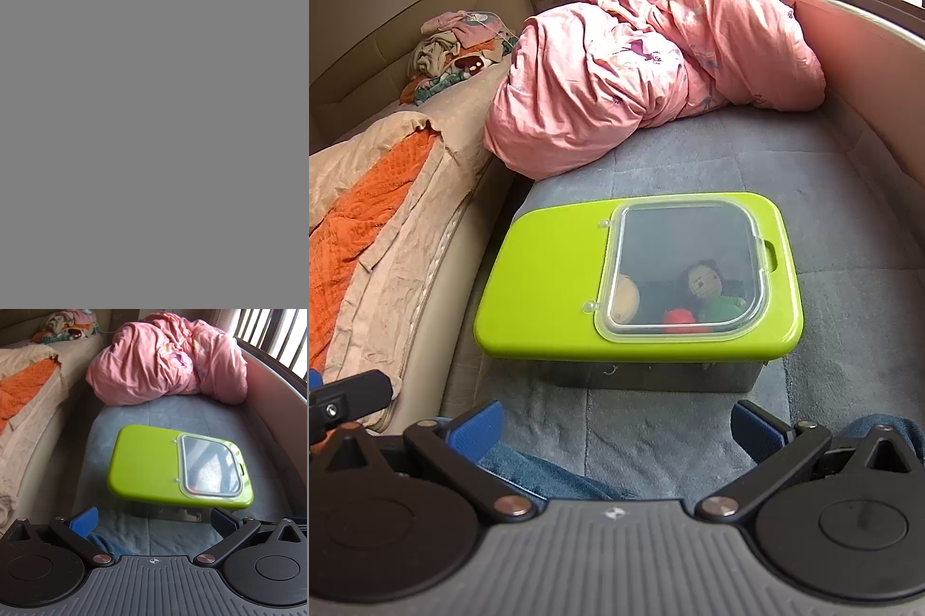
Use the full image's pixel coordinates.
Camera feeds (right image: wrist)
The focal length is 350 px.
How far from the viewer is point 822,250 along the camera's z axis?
0.498 meters

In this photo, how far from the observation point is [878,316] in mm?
404

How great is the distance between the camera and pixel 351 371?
561mm

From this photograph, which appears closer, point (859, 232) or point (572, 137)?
point (859, 232)

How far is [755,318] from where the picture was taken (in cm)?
33.4

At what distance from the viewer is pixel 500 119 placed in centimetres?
72.2

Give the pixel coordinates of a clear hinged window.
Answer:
(686,265)

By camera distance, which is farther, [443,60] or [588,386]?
[443,60]

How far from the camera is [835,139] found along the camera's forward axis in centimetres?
66.1

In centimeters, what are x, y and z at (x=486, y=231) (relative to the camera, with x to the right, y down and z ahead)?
(-45.1, -26.6, 114.8)

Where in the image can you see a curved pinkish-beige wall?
(907, 124)

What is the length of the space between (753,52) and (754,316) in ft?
2.188

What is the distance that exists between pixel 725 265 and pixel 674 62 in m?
0.590

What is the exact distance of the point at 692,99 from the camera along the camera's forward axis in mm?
768

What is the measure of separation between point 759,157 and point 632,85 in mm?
311

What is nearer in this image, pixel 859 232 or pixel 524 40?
pixel 859 232

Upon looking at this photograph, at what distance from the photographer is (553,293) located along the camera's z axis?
1.338 ft

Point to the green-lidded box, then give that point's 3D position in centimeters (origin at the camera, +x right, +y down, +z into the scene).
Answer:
(638,294), at (2.4, -1.5, 37.8)

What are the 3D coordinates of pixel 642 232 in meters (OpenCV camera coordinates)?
(0.030, -0.092, 0.427)

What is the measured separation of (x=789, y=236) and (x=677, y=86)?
45.3 centimetres
